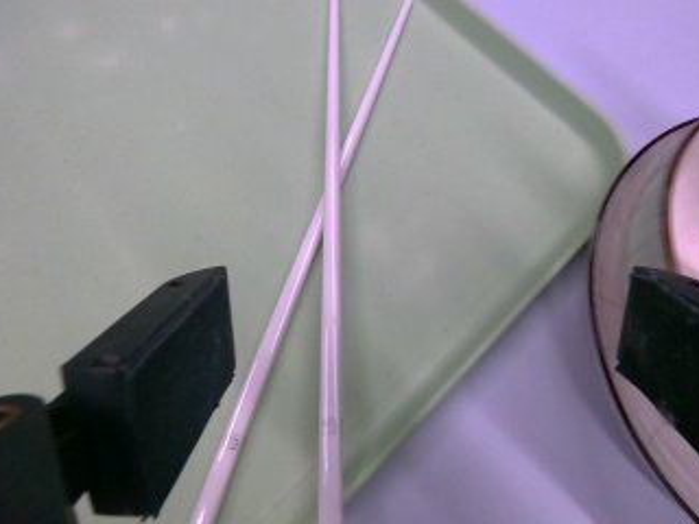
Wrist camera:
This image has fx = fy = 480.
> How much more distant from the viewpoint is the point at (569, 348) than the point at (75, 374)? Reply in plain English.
Roughly 11.8 cm.
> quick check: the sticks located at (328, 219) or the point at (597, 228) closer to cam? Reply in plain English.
That's the point at (597, 228).
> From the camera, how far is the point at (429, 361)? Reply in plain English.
Looks like 17.5 cm.
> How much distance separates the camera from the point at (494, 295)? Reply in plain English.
I'd say 18.4 cm.
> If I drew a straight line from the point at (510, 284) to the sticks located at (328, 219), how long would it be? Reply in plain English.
I'd say 7.7 cm.
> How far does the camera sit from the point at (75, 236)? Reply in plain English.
I'd estimate 19.0 cm.
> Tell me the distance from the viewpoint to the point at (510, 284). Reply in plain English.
Roughly 18.5 cm from the viewpoint.
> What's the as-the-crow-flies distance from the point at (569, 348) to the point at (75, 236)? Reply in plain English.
About 19.6 cm apart.
